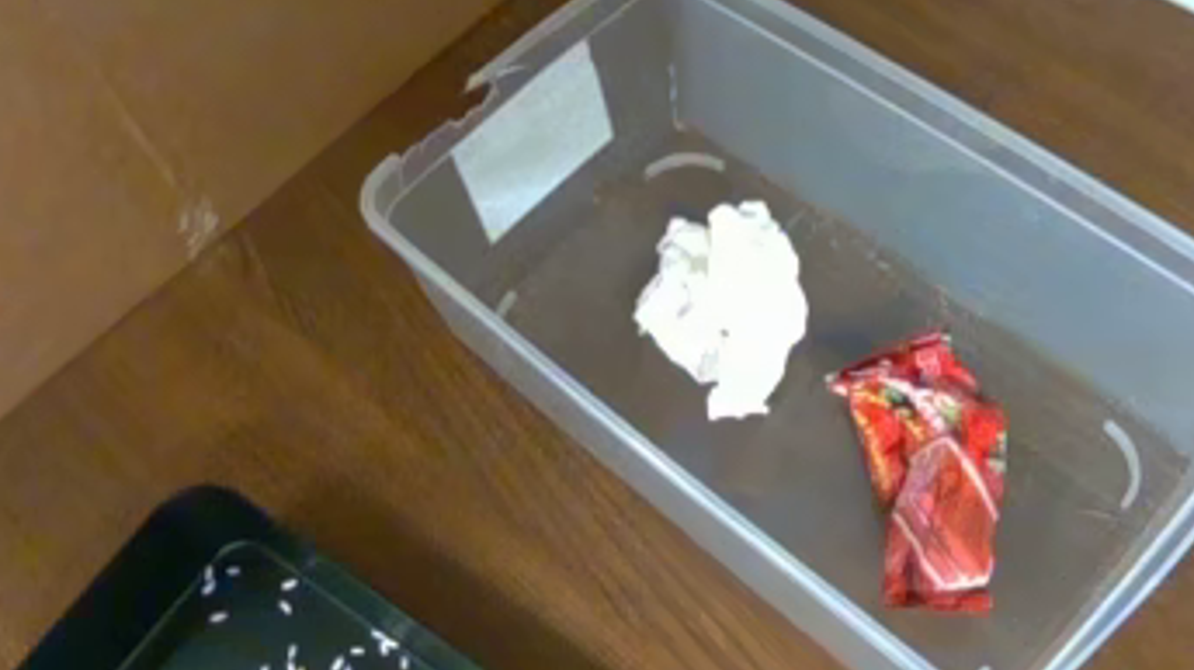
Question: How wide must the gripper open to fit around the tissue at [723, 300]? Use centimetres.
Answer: 7.2 cm.

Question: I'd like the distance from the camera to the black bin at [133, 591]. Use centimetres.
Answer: 45.1 cm.

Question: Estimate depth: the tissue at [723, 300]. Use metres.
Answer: 0.484 m.

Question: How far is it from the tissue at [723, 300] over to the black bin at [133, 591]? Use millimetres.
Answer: 270 mm.

